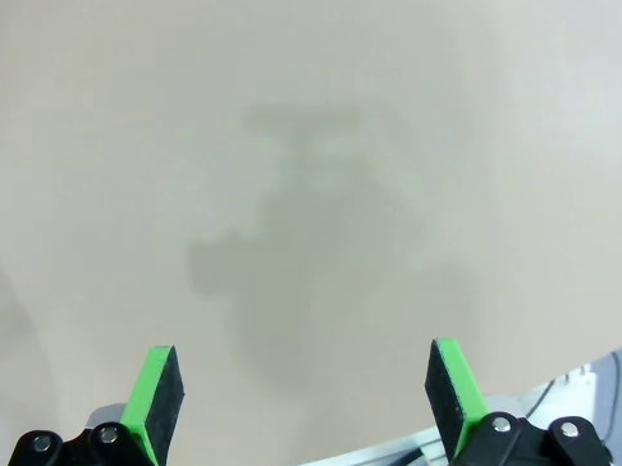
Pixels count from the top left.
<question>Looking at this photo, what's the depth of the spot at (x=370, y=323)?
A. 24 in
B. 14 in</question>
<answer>B</answer>
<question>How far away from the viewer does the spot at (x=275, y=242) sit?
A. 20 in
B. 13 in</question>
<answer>B</answer>
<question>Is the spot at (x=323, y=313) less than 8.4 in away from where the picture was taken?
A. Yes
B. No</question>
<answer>B</answer>
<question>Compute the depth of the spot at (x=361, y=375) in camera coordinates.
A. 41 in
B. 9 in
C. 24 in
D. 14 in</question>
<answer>D</answer>
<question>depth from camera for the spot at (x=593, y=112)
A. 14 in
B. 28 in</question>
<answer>A</answer>
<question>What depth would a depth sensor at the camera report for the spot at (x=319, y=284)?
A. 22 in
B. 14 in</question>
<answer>B</answer>
